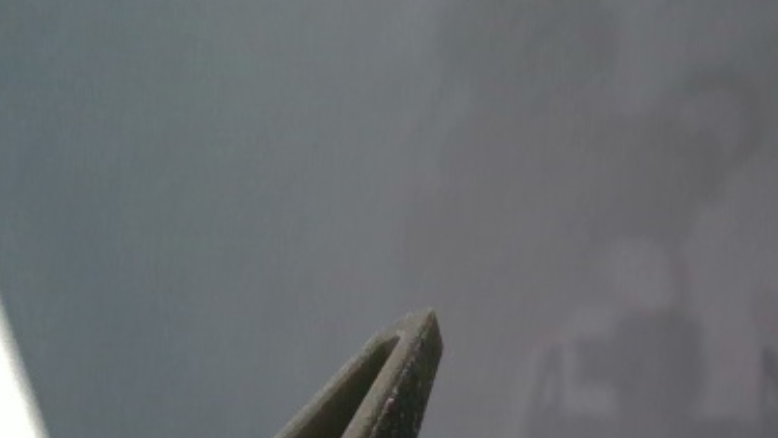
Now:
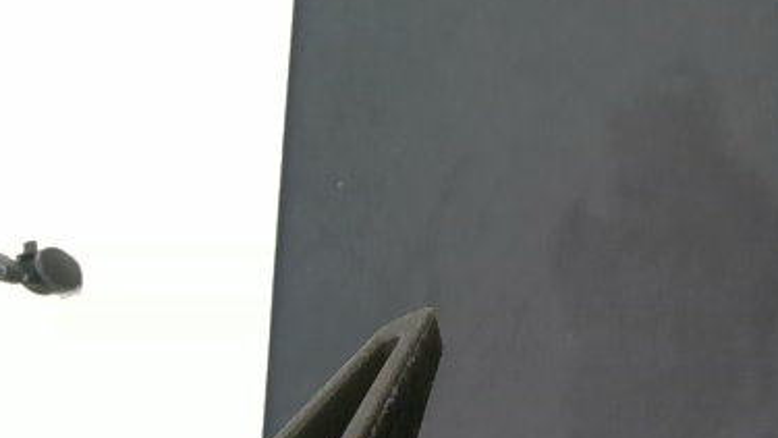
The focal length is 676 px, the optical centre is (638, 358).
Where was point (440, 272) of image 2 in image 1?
out of view
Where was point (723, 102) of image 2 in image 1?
[530, 269]
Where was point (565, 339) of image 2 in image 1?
out of view
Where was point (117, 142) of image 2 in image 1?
out of view
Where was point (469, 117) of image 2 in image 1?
[256, 357]
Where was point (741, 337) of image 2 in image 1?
out of view
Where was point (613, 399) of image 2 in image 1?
out of view
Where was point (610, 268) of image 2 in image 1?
out of view
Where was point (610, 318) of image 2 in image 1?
out of view
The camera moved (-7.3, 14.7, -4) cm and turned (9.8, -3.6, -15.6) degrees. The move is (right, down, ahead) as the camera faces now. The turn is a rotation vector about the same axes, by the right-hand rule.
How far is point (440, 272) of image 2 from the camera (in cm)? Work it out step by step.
Same point in image 1: out of view, so can't triangulate
Depth ≈ 37.8 cm
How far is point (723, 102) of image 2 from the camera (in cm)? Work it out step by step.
Same point in image 1: (530, 269)
Lens distortion: small
Without the rotation = (530, 269) rotated by (-9.8, 3.6, 15.6) degrees = (586, 364)
Shift in y = 364 - 102 = 262 px
Pixels from centre = 364 - 358 = 6 px
Depth = (focal length · move down - pixels from centre · move ahead) / shift = (676 · 14.7 - 6 · (-4)) / 262 = (9937.2 - (-24)) / 262 = 9961.2 / 262 = 38.0 cm
